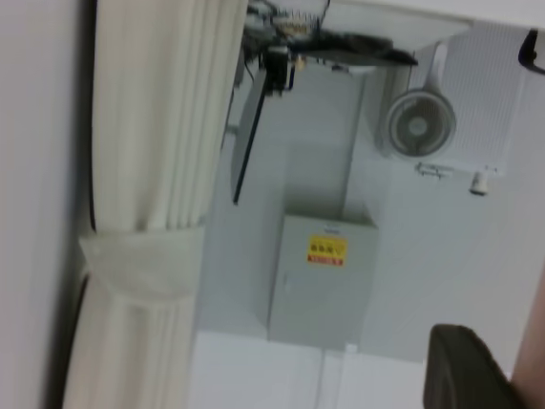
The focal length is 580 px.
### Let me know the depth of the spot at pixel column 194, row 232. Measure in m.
approx. 0.862 m

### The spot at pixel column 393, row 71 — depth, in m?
approx. 3.007 m

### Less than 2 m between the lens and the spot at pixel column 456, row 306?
no

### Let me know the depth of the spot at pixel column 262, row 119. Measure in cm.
approx. 321.2 cm

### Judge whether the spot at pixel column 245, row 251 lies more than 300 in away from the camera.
no

